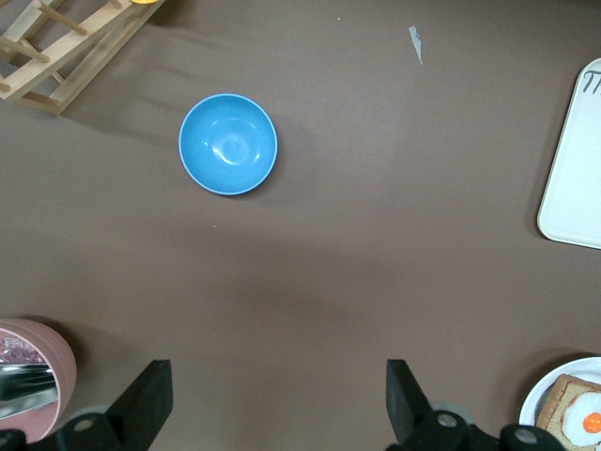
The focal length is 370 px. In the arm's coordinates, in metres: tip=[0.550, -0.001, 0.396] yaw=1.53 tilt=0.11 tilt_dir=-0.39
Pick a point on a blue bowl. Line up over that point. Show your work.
Blue bowl: at (228, 140)
Where the gripper would land: (305, 221)
Offset right in the image ≈ -0.108 m
Offset up in the image ≈ 0.124 m
Image right, in the arm's axes = (cos(yaw), sin(yaw)) = (cos(1.53), sin(1.53)) = (0.041, 0.999)
Image up, in the arm's axes = (-sin(yaw), cos(yaw)) = (-0.999, 0.041)
Move = offset right × image right + offset up × image up = -0.108 × (0.041, 0.999) + 0.124 × (-0.999, 0.041) = (-0.128, -0.103) m
Goal = tip + move = (0.550, -0.001) + (-0.128, -0.103) = (0.422, -0.104) m
Length of the move = √((-0.128)² + (-0.103)²) = 0.164 m
Lined up to begin with (within 0.02 m)? 0.164 ≥ 0.02, so no
